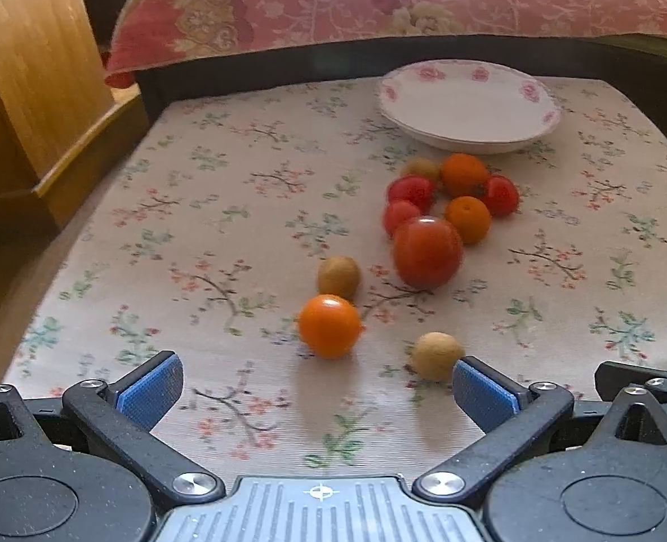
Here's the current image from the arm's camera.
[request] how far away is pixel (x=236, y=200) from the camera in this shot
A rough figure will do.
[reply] roughly 0.33 metres
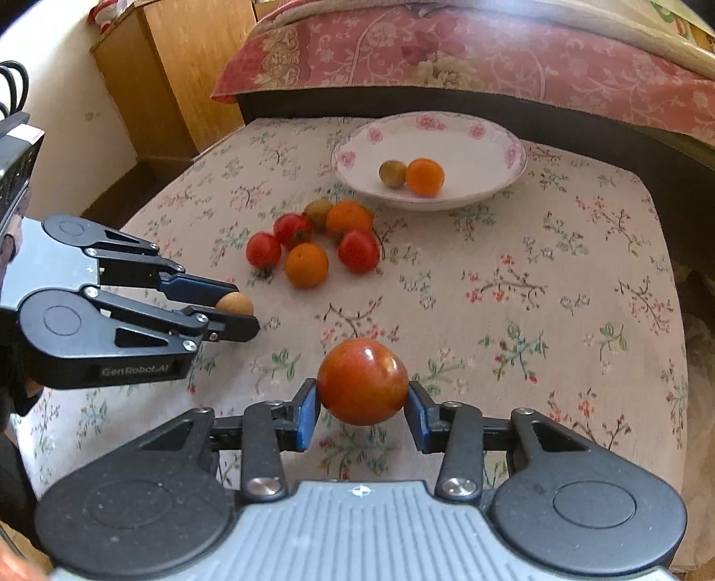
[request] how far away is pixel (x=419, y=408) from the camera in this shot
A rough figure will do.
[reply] roughly 0.11 metres
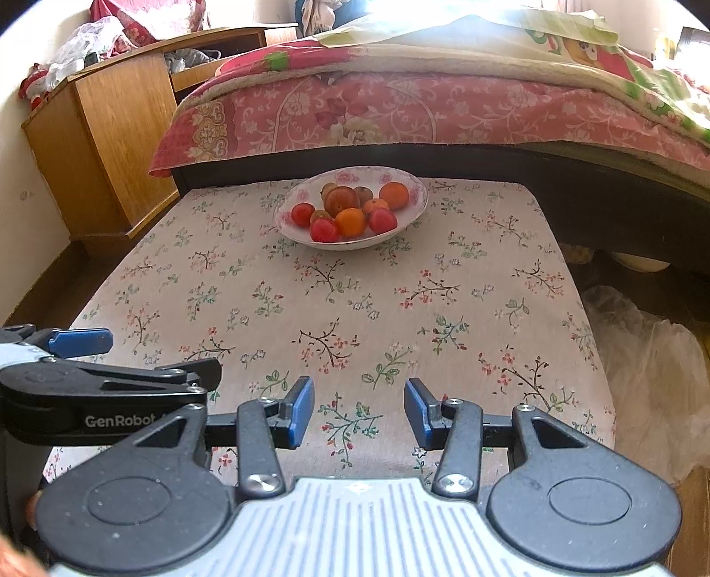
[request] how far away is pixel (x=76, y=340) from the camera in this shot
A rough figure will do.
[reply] roughly 0.16 metres
